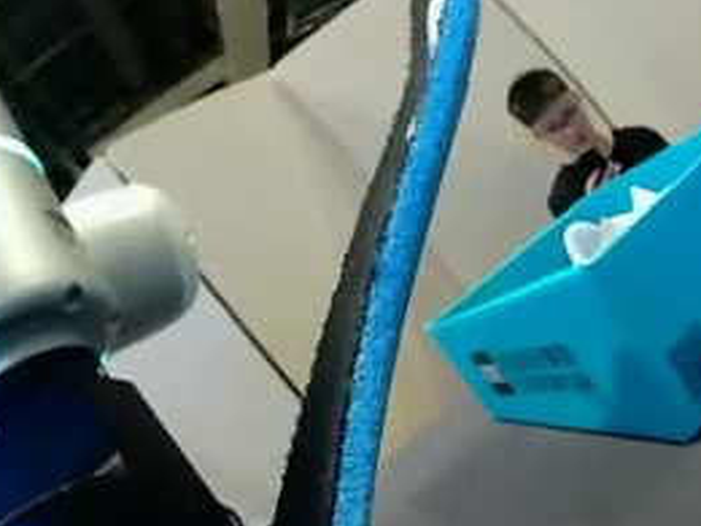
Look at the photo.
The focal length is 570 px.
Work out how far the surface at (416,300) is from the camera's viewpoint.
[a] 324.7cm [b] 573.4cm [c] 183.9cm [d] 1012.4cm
[c] 183.9cm
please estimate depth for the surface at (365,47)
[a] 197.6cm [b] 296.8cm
[a] 197.6cm
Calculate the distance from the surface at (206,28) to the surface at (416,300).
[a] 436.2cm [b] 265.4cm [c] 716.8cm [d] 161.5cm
[a] 436.2cm
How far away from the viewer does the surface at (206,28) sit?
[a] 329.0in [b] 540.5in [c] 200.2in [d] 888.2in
[c] 200.2in
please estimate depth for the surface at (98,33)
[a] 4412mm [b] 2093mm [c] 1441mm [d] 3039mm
[a] 4412mm
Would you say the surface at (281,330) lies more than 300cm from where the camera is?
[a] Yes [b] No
[b] No
